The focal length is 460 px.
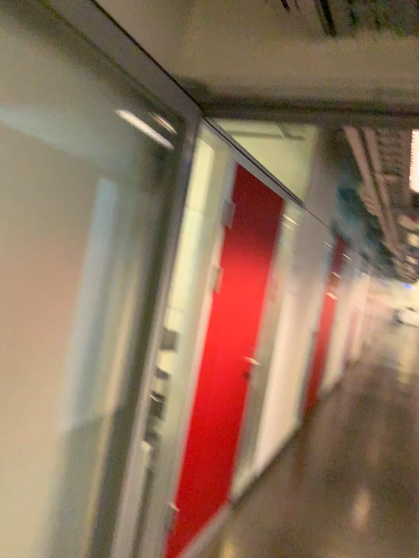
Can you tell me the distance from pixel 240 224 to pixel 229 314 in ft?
1.69

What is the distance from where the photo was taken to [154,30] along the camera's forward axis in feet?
4.63

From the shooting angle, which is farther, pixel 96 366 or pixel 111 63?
pixel 96 366

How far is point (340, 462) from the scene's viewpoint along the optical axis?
4090mm

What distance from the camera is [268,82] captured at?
1.36 meters

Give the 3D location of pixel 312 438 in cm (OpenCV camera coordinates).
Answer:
(101, 162, 455)

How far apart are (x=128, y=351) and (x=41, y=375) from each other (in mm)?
302

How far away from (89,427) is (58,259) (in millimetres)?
631

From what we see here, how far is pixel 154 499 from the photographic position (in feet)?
7.26

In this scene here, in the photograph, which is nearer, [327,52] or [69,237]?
[69,237]

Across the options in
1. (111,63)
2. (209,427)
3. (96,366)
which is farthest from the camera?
(209,427)

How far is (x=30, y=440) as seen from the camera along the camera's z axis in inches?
48.4

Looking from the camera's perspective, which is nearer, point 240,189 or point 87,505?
point 87,505

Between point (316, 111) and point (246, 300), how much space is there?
67.7 inches

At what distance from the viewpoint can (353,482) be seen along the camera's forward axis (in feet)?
12.3

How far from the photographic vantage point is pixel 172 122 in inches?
54.2

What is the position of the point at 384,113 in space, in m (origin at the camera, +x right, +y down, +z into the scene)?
(0.51, -0.46, 1.35)

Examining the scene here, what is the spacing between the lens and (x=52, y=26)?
3.37 ft

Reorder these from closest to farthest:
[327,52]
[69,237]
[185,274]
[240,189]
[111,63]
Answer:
[111,63]
[69,237]
[327,52]
[185,274]
[240,189]

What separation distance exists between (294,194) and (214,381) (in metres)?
1.67

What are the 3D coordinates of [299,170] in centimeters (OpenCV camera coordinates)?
(71, -81, 364)

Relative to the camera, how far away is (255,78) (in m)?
1.38

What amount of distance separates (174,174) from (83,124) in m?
0.32
